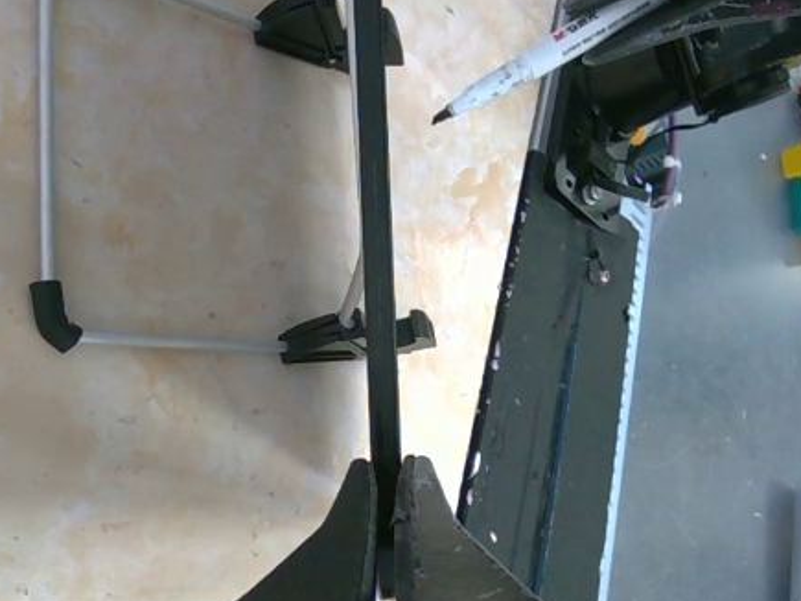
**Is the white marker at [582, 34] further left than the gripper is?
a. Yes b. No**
b.

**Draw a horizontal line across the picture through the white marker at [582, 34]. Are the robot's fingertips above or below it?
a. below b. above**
a.

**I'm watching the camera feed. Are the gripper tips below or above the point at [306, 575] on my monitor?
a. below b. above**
b.

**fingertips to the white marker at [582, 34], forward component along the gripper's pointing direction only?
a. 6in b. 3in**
a.

